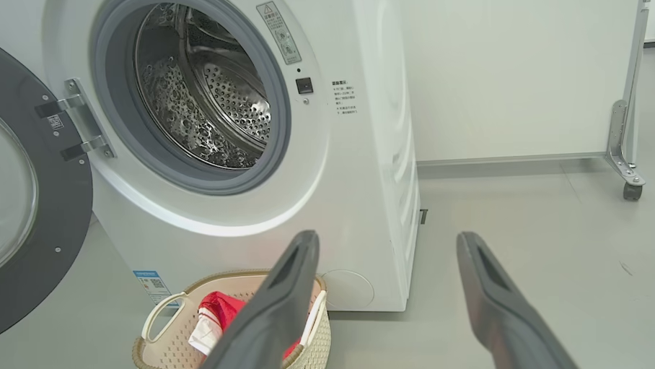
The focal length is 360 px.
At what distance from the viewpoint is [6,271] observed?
1.733ft

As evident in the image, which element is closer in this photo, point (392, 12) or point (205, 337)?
point (205, 337)

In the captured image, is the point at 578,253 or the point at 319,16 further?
the point at 578,253

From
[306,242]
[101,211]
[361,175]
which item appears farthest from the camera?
[101,211]

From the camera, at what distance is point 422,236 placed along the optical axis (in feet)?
3.02

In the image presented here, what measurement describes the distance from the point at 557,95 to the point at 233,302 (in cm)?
97.9

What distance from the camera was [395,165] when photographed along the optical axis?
0.66 meters

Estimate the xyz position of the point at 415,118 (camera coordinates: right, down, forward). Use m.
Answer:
(0.263, -0.201, 1.088)

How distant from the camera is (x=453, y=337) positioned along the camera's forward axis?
0.60 m

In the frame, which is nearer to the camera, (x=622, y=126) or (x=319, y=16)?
(x=319, y=16)

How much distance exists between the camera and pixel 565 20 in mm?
874

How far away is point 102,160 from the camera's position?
0.68m

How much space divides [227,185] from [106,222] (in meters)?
0.29

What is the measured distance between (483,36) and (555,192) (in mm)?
482

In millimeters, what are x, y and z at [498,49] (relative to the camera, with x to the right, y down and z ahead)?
(454, -362, 946)

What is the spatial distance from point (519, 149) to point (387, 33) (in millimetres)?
617

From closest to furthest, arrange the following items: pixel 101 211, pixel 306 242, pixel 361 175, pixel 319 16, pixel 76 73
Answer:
pixel 306 242, pixel 319 16, pixel 361 175, pixel 76 73, pixel 101 211

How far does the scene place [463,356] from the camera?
565 mm

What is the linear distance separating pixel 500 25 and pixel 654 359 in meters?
0.83

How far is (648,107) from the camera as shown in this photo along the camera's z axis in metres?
1.39

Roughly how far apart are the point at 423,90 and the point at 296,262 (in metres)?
1.04

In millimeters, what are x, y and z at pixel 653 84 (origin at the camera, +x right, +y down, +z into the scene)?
(1633, -517, 1633)

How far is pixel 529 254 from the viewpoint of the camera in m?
0.76
